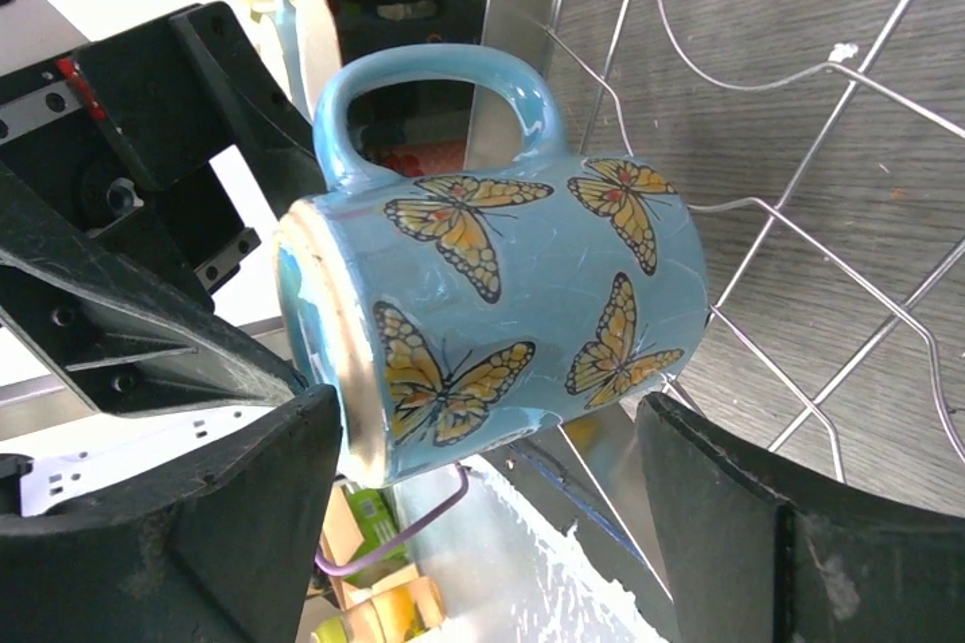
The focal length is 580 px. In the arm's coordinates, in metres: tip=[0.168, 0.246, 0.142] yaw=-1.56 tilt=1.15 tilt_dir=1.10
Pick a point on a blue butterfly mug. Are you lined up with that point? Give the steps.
Blue butterfly mug: pixel (491, 289)
Spot straight below the gripper: (581, 372)
Error right in the image ~ -0.006 m
Error up in the image ~ 0.027 m
Image right, in the arm's axes = (cos(yaw), sin(yaw)) = (cos(-1.56), sin(-1.56)) = (0.011, -1.000)
Image up, in the arm's axes = (-sin(yaw), cos(yaw)) = (1.000, 0.011)
Move = error right * image right + error up * image up = -0.006 * (0.011, -1.000) + 0.027 * (1.000, 0.011) = (0.027, 0.006) m
Goal = tip + move = (0.168, 0.246) + (0.027, 0.006) = (0.195, 0.252) m
Length of the move = sqrt(0.027**2 + 0.006**2) = 0.028 m
Lined up (within 0.02 m)? 0.028 >= 0.02, so no
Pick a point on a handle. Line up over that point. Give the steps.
Handle: pixel (469, 63)
Spot straight below the gripper: (581, 372)
Error right in the image ~ -0.074 m
Error up in the image ~ 0.078 m
Image right, in the arm's axes = (cos(yaw), sin(yaw)) = (cos(-1.56), sin(-1.56)) = (0.011, -1.000)
Image up, in the arm's axes = (-sin(yaw), cos(yaw)) = (1.000, 0.011)
Move = error right * image right + error up * image up = -0.074 * (0.011, -1.000) + 0.078 * (1.000, 0.011) = (0.077, 0.075) m
Goal = tip + move = (0.168, 0.246) + (0.077, 0.075) = (0.245, 0.321) m
Length of the move = sqrt(0.077**2 + 0.075**2) = 0.107 m
Lined up to begin with (within 0.02 m)? 0.107 >= 0.02, so no
